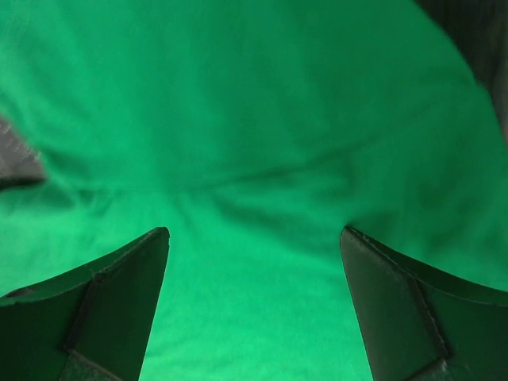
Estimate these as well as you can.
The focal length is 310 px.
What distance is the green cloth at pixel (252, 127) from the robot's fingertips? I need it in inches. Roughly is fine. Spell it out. Two inches.
